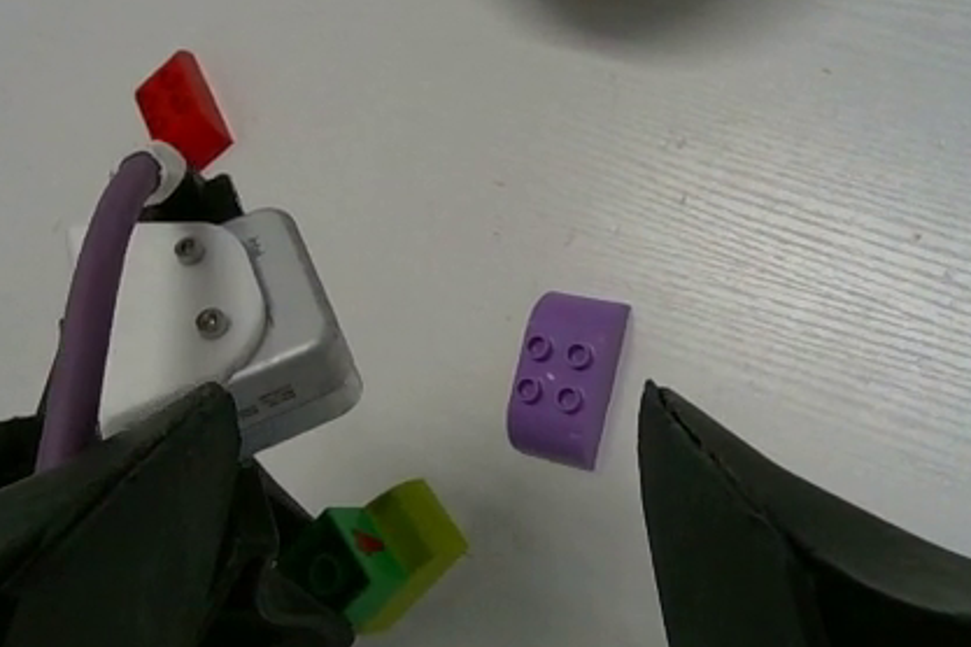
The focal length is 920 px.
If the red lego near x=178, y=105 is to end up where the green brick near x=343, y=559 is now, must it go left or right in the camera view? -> right
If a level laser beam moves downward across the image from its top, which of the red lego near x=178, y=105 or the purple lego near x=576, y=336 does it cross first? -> the red lego
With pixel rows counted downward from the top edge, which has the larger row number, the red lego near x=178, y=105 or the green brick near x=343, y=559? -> the green brick
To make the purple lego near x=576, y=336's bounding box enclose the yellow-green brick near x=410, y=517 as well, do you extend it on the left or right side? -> left
